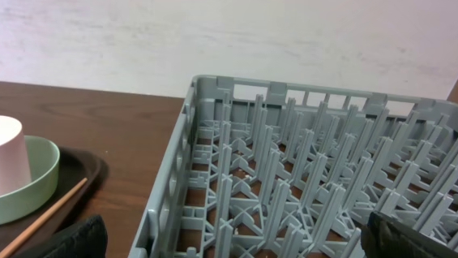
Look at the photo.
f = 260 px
[request] What's the lateral misalignment of the pink cup relative to the jaws (centimetres)?
[reply] 21.8 cm to the left.
[request] how far forward along the approach axis is the pink cup relative to the finger tips
(Unit: centimetres)
[reply] 14.2 cm.
